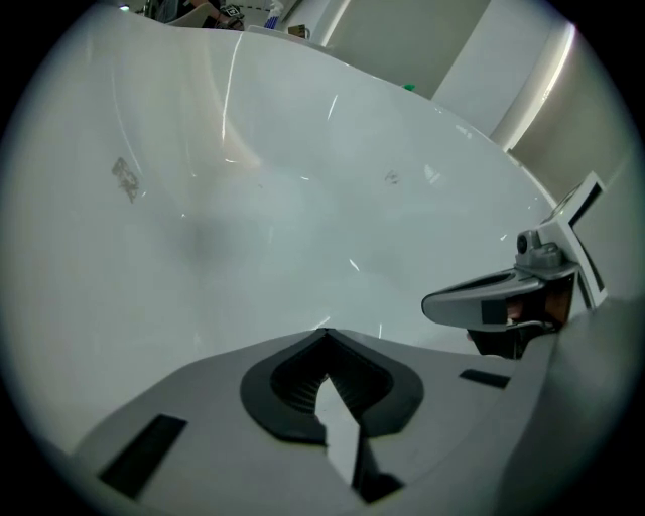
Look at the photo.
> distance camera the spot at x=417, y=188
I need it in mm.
Roughly 291 mm.
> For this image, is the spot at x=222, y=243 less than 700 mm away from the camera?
Yes.
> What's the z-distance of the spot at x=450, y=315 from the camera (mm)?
Roughly 110 mm.
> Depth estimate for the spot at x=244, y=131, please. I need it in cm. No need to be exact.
Roughly 43 cm.
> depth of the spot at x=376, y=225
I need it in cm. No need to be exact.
Roughly 38 cm.
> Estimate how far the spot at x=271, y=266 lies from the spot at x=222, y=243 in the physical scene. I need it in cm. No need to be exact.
Roughly 12 cm.
